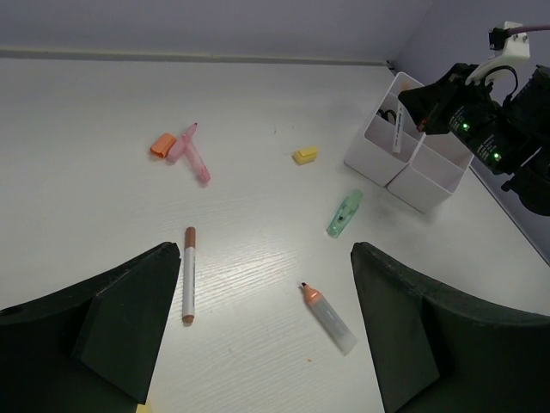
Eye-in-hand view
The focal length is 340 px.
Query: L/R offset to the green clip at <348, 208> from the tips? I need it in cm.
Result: 12.4 cm right
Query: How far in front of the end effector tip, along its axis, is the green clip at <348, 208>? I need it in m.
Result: 0.271 m
